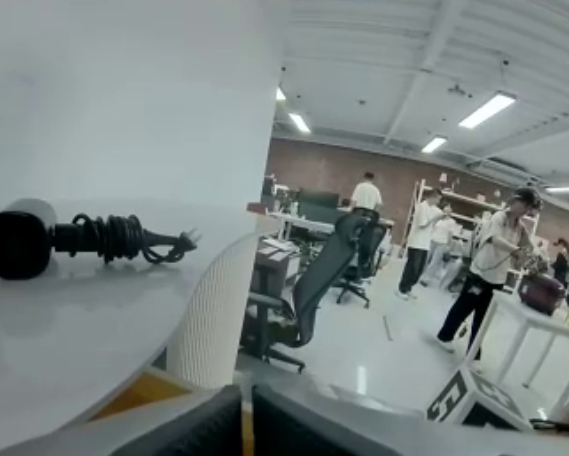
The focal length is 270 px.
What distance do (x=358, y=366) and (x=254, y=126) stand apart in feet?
6.50

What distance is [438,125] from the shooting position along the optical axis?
435.4cm

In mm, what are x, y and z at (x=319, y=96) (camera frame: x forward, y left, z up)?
(4430, -641, 2230)

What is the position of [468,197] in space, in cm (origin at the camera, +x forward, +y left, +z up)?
(498.9, -367.7, 65.2)

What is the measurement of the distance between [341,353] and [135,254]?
216.1 centimetres

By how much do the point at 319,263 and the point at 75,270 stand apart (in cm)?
146.4

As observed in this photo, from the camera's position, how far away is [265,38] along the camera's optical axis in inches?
66.53

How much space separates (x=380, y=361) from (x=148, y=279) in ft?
7.59

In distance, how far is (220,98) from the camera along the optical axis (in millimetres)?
1325

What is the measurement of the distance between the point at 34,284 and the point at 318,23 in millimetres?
3132

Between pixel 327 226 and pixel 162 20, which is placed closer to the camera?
pixel 162 20

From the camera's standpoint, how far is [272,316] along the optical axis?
1.47 m

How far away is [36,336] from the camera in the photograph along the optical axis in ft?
0.44

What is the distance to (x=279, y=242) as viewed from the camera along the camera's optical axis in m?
2.14

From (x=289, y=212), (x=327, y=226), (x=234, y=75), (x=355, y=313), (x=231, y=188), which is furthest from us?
(x=289, y=212)

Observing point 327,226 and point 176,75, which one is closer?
point 176,75

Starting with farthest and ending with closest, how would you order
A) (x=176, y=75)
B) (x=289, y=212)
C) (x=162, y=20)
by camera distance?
(x=289, y=212) → (x=176, y=75) → (x=162, y=20)

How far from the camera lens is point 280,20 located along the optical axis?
75.08 inches

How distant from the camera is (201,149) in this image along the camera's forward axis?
125.7 centimetres

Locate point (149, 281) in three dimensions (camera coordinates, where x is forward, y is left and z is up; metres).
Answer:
(0.273, 0.152, -0.059)

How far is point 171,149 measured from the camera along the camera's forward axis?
103.4 cm

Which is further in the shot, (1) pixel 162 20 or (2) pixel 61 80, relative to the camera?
(1) pixel 162 20
